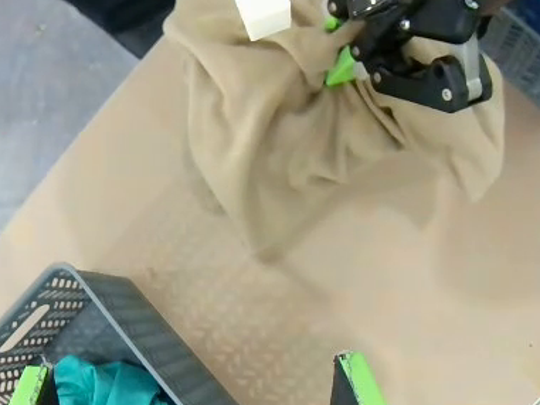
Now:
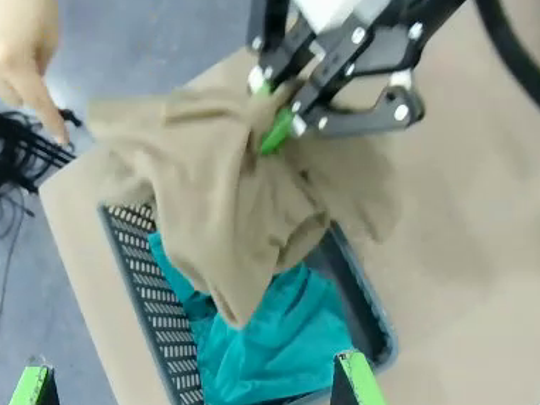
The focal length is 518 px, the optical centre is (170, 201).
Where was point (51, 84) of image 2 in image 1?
out of view
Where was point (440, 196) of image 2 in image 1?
[299, 289]
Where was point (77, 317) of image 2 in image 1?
hidden
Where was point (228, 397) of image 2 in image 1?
out of view
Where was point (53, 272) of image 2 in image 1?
out of view
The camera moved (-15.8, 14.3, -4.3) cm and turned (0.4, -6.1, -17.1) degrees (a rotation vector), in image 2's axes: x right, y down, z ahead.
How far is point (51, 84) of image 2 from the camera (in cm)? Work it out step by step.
Same point in image 1: out of view, so can't triangulate
Estimated depth ~ 198.7 cm
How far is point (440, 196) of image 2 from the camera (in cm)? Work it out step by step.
Same point in image 1: (299, 289)
Lens distortion: too large to triangulate
Estimated depth ~ 54.2 cm
